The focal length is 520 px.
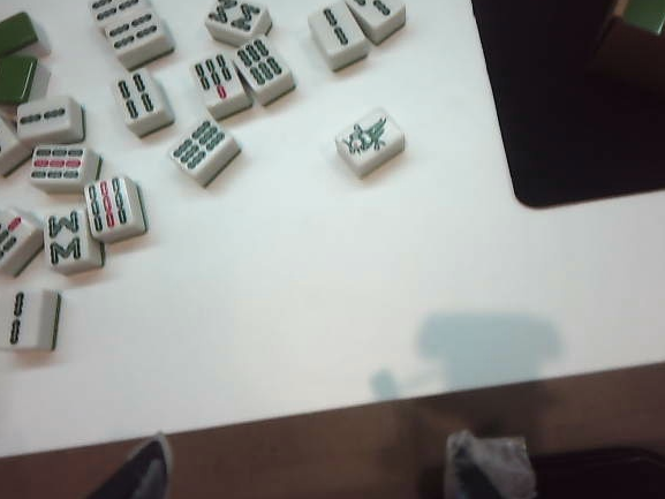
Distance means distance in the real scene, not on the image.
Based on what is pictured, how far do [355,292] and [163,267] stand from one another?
14.6 centimetres

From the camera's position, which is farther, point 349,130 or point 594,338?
point 349,130

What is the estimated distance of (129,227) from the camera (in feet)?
1.286

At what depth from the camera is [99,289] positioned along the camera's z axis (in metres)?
0.401

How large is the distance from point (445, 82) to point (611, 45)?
117mm

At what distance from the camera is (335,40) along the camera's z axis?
0.407 metres

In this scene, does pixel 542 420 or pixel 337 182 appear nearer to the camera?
pixel 542 420

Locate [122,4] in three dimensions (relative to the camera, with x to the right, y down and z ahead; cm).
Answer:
(-17.3, -20.2, 44.3)

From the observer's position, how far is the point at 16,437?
1.241ft

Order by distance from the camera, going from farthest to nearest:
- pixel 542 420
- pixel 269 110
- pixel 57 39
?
pixel 57 39 > pixel 269 110 > pixel 542 420

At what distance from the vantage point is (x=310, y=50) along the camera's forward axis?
1.421 feet

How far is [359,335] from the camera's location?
365mm

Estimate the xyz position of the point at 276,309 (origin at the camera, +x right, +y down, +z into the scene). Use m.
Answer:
(-0.041, 0.043, 0.379)

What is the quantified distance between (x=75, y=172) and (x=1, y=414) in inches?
7.19

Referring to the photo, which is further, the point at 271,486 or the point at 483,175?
the point at 483,175

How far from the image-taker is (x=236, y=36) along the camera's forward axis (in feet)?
1.392

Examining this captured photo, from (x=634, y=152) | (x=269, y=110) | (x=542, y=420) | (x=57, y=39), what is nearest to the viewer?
(x=542, y=420)

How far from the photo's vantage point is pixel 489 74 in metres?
0.403

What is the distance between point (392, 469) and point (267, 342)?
119 millimetres

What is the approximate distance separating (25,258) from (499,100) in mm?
377

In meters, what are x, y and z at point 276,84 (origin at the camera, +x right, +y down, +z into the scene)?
(-0.043, -0.127, 0.408)

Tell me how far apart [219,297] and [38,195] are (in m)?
0.175

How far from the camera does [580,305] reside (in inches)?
13.80
